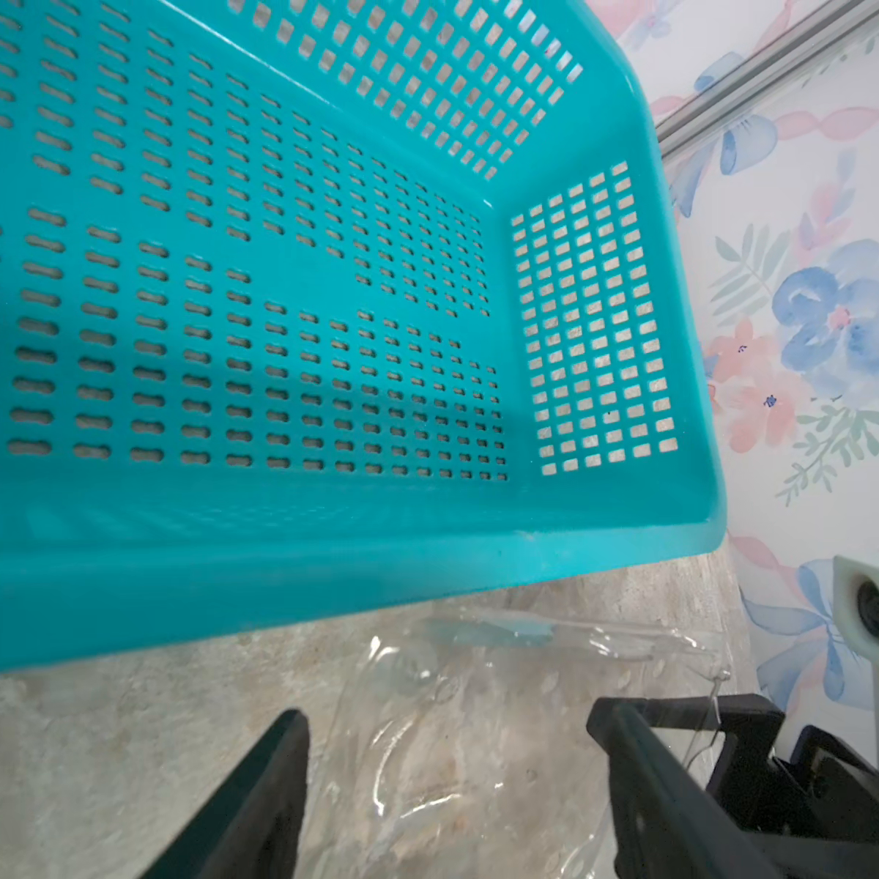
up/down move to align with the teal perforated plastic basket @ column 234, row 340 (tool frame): up 35 millimeters
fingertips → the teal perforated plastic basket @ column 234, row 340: 165 millimeters
